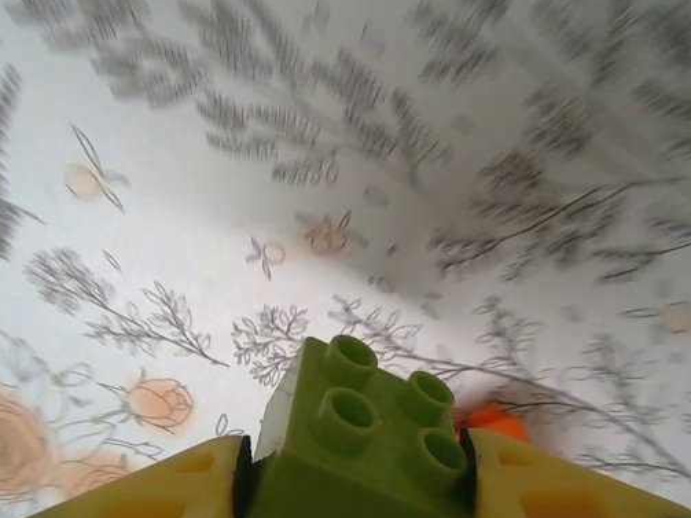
In this picture, how far from the camera is the lime green lego at <361, 467>?
=> 0.079 m
Which is at a greater distance from the camera, point <528, 451> or point <441, 239>?
=> point <441, 239>
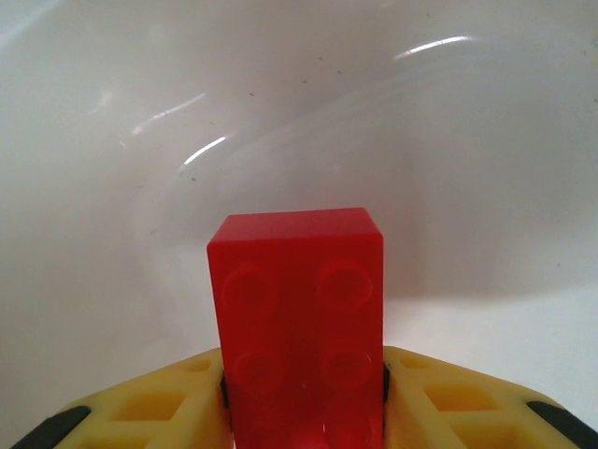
In this picture, how far from the camera is point <50, 161>?
=> 0.123 m
Which is at a greater distance from the camera, the white tub at <448, 140> or the red brick at <299, 299>?
=> the white tub
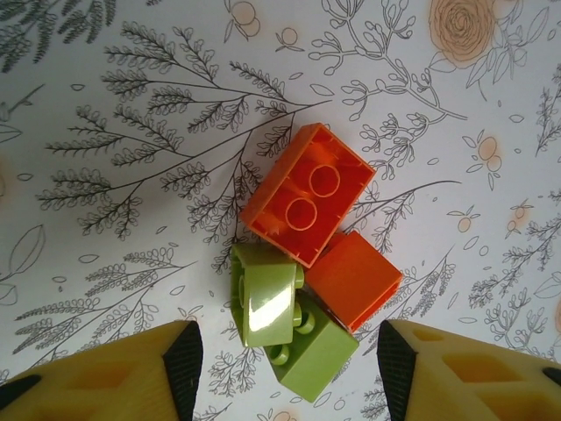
In this picture, how far from the camera is the table at <106, 71>?
=> 0.124 m
Which is at a greater distance from the camera, point <241, 208> or point <507, 96>?
=> point <507, 96>
